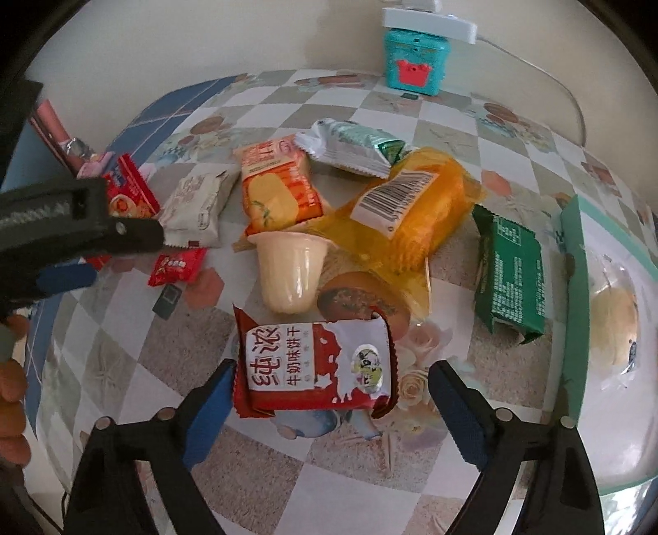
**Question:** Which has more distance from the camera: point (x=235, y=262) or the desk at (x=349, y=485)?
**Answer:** point (x=235, y=262)

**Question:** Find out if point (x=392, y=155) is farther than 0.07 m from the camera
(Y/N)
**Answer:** Y

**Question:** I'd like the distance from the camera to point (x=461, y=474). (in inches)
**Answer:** 3.9 in

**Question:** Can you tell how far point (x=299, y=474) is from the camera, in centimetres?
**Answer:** 10.7 cm

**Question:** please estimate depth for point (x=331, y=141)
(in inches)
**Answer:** 5.7 in

